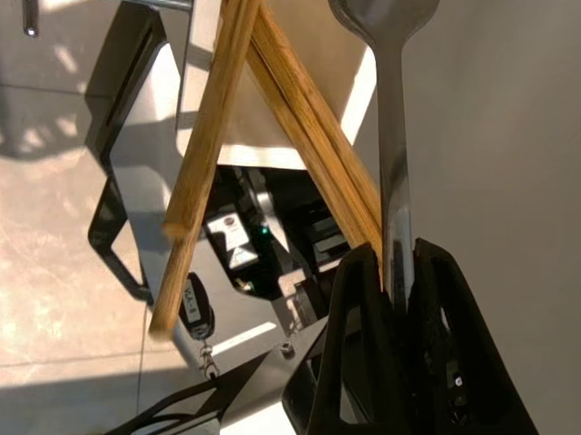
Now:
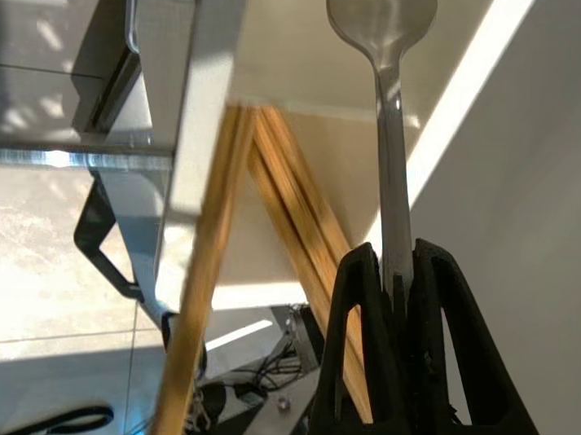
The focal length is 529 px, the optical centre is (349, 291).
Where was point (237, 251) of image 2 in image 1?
[239, 118]
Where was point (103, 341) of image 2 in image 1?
[111, 365]
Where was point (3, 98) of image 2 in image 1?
[22, 118]
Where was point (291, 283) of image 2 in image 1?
[287, 149]
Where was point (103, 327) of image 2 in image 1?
[111, 348]
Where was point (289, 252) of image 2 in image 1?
[283, 122]
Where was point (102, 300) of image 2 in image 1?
[111, 319]
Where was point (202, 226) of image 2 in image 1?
[210, 64]
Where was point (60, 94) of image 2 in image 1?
[74, 113]
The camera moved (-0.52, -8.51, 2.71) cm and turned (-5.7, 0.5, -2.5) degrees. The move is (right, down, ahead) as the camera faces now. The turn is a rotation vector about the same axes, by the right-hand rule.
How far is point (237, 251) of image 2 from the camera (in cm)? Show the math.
Match in image 1: (239, 118)
Lens distortion: small
With the camera's turn undone = (239, 118) rotated by (5.7, -0.5, 2.5) degrees = (239, 52)
Shift in y = 52 − 251 = -199 px
Pixels from centre = 52 − 291 = -239 px
Depth = (focal length × move down − pixels from centre × move ahead) ÷ shift = (529 × (-8.51) − (-239) × 2.71) ÷ (-199) = (-4501.79 − (-647.69)) ÷ (-199) = -3854.1 ÷ (-199) = 19.4 cm
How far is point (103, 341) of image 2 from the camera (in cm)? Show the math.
Match in image 1: (111, 365)
Lens distortion: small
With the camera's turn undone = (111, 365) rotated by (5.7, -0.5, 2.5) degrees = (105, 302)
Shift in y = 302 − 341 = -39 px
Pixels from centre = 302 − 291 = 11 px
Depth = (focal length × move down − pixels from centre × move ahead) ÷ shift = (529 × (-8.51) − 11 × 2.71) ÷ (-39) = (-4501.79 − 29.81) ÷ (-39) = -4531.6 ÷ (-39) = 116.2 cm
